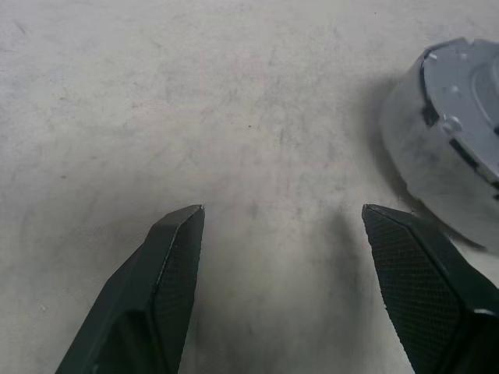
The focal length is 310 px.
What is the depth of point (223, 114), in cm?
13.0
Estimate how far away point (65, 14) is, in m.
0.145
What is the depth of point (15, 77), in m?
0.122
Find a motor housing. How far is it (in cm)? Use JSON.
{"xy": [425, 148], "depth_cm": 10.6}
